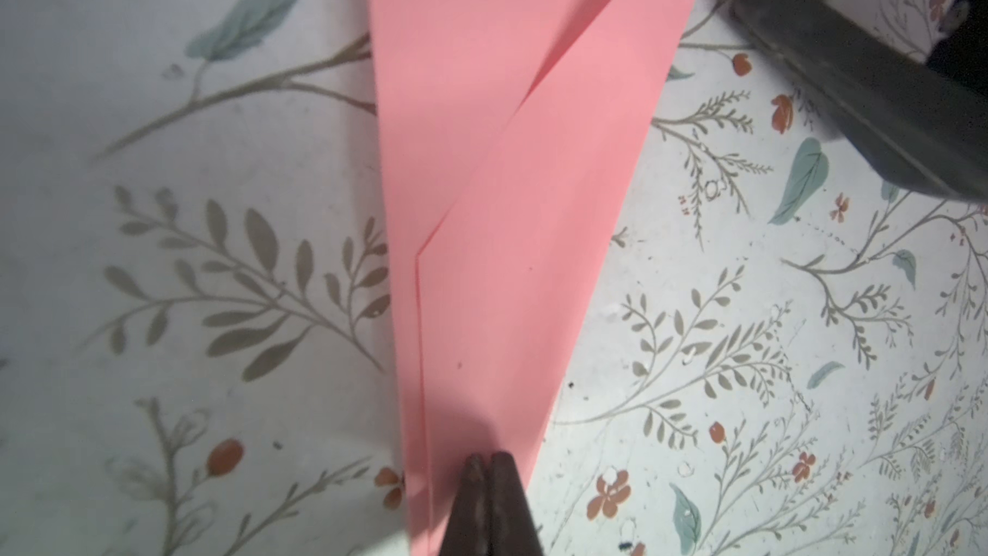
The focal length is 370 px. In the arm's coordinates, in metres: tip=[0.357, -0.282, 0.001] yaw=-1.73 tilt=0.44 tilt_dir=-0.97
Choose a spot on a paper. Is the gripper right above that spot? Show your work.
Paper: pixel (524, 36)
Going straight down, the gripper lands at: (482, 464)
Offset right in the picture ~ 0.010 m
Offset up in the picture ~ 0.101 m
Picture right, in the arm's axes = (cos(yaw), sin(yaw)) = (cos(-1.73), sin(-1.73)) = (-0.159, -0.987)
Picture up, in the arm's axes = (-sin(yaw), cos(yaw)) = (0.987, -0.159)
Move = offset right * picture right + offset up * picture up = 0.010 * (-0.159, -0.987) + 0.101 * (0.987, -0.159) = (0.098, -0.026) m
New position = tip + move = (0.357, -0.282) + (0.098, -0.026) = (0.455, -0.308) m
Length of the move = sqrt(0.098**2 + (-0.026)**2) = 0.101 m
Lined up (within 0.02 m)? 0.101 >= 0.02, so no
